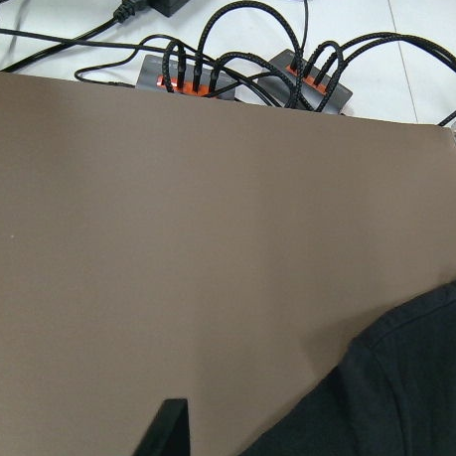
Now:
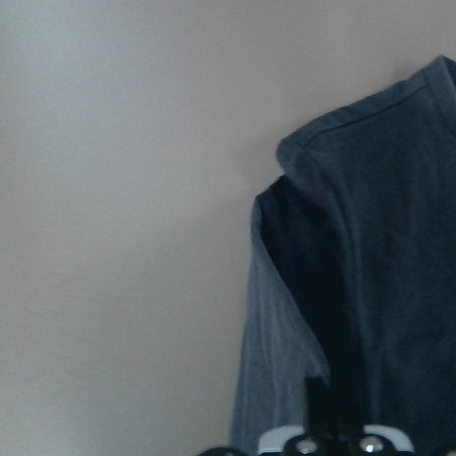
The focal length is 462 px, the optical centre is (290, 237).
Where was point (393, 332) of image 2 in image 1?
out of view
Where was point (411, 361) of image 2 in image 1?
out of view
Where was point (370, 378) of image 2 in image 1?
out of view
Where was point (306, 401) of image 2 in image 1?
out of view
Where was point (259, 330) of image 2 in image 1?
out of view
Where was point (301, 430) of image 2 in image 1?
out of view
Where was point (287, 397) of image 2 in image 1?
out of view
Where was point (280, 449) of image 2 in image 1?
out of view
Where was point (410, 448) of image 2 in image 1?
out of view
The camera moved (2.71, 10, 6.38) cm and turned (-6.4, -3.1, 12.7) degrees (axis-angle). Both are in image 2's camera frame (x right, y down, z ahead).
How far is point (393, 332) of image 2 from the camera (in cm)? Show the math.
Match in image 1: out of view, so can't triangulate
Depth by eye: about 26.0 cm
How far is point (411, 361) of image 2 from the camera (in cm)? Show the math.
Match in image 1: out of view, so can't triangulate
Depth by eye: about 25.4 cm
